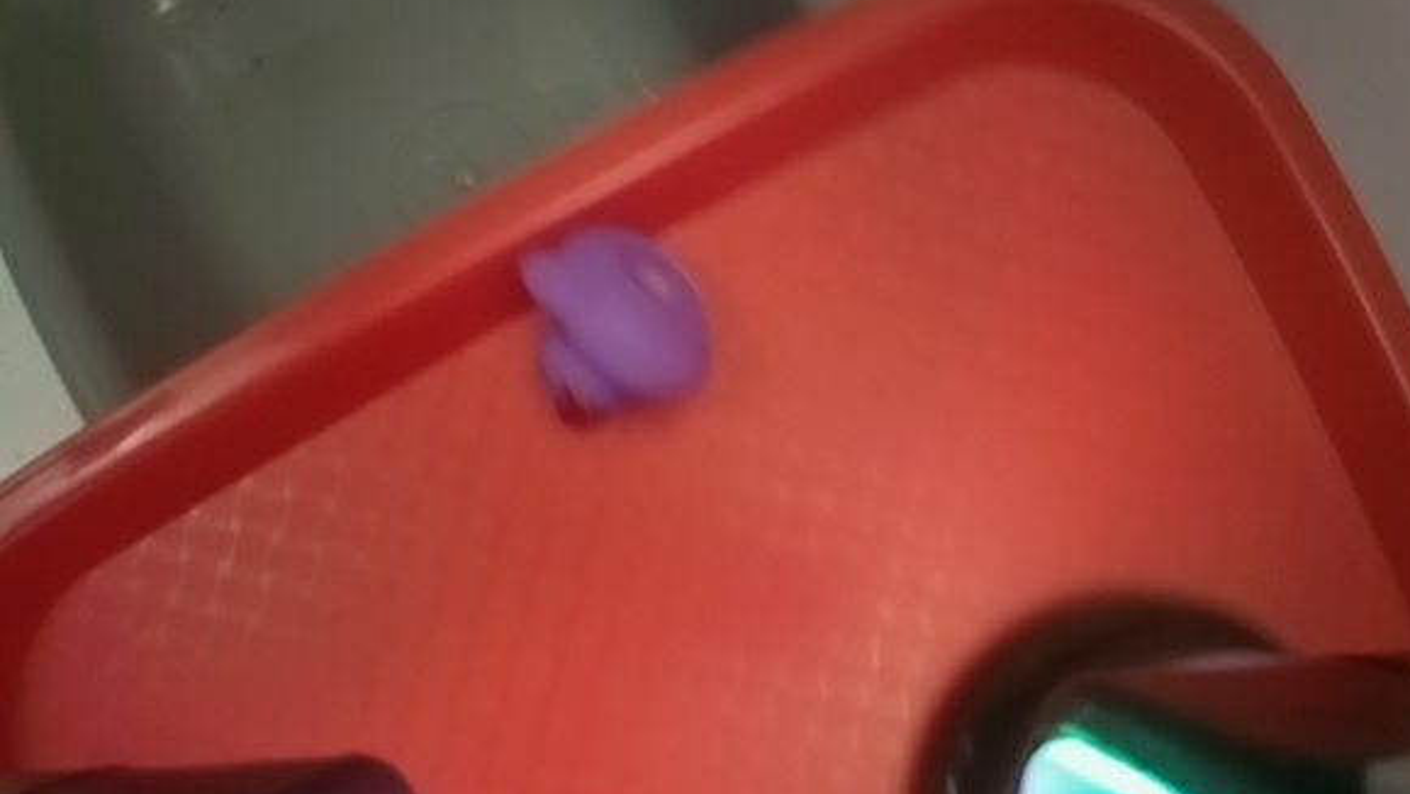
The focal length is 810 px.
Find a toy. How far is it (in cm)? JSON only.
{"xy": [619, 325], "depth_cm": 12.4}
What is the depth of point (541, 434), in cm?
14.9
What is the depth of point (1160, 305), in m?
0.159
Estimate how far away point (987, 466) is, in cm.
15.6
